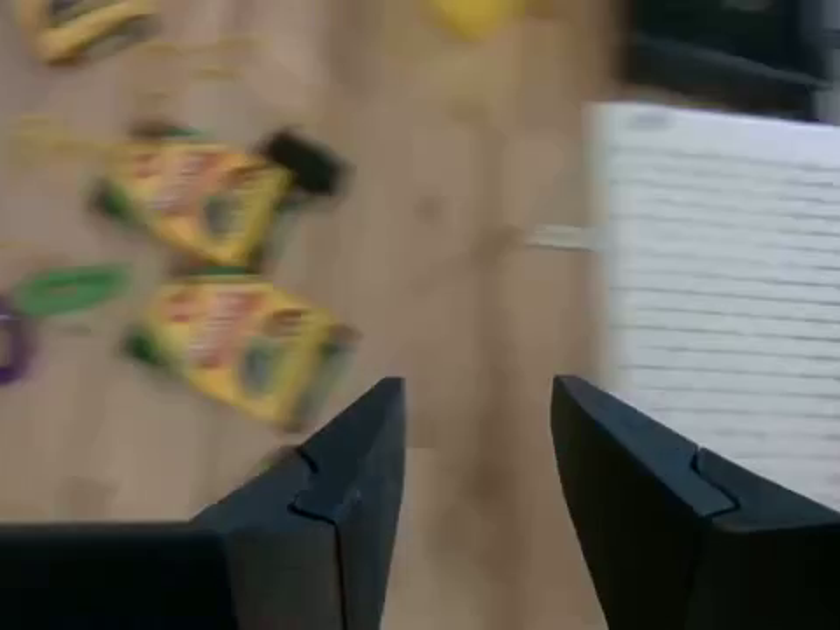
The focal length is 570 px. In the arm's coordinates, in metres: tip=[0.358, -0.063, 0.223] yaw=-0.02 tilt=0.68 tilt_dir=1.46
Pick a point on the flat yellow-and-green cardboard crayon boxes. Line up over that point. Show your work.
Flat yellow-and-green cardboard crayon boxes: at (240, 342)
Going straight down, the gripper lands at: (426, 468)
Error right in the picture: about -0.111 m
Error up in the picture: about 0.071 m
Picture right, in the arm's axes = (cos(yaw), sin(yaw)) = (cos(-0.02), sin(-0.02)) = (1.000, -0.020)
Picture up, in the arm's axes = (-sin(yaw), cos(yaw)) = (0.020, 1.000)
Move = error right * picture right + error up * picture up = -0.111 * (1.000, -0.020) + 0.071 * (0.020, 1.000) = (-0.110, 0.073) m
Target = tip + move = (0.358, -0.063) + (-0.110, 0.073) = (0.248, 0.010) m
Length of the move = sqrt((-0.110)^2 + 0.073^2) = 0.132 m
Lined up before moving (within 0.02 m)? 0.132 >= 0.02, so no
